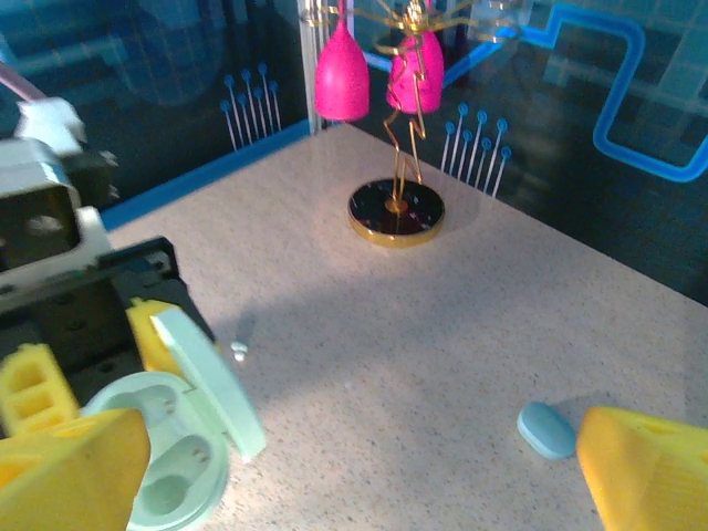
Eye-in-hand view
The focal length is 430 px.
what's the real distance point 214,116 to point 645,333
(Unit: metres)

about 0.765 m

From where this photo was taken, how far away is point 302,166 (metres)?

about 0.808 m

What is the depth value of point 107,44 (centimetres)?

about 61.5 cm

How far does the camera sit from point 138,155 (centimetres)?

about 73.1 cm

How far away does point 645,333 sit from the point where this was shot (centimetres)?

about 54.1 cm

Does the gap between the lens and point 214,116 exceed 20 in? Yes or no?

yes

